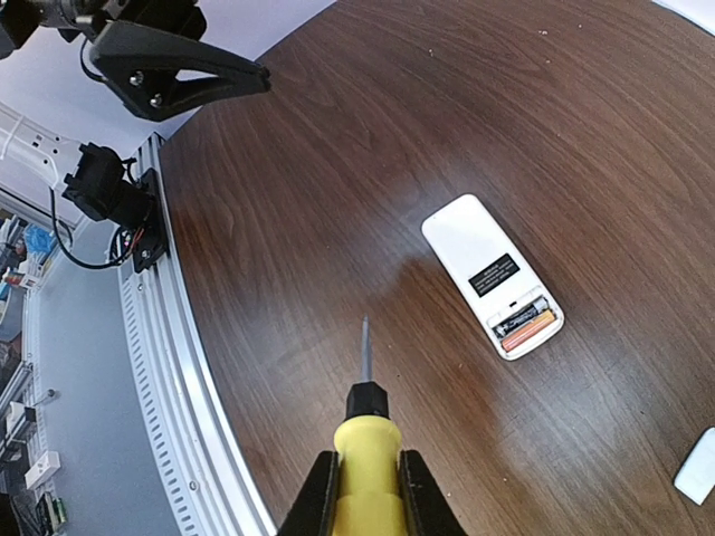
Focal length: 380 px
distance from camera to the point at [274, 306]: 361 mm.
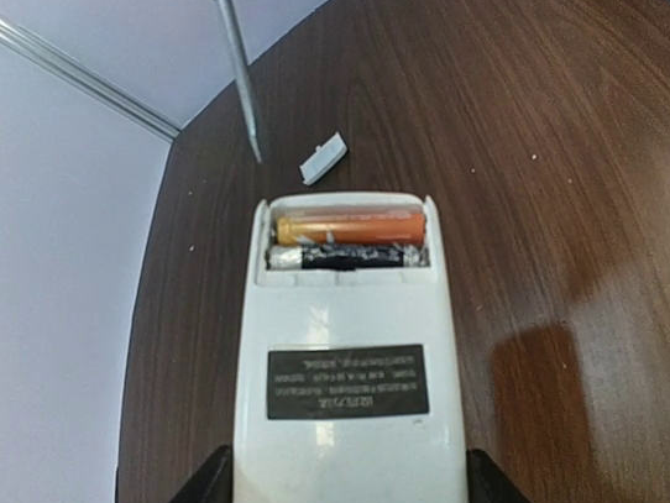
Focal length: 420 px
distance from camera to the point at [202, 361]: 386 mm.
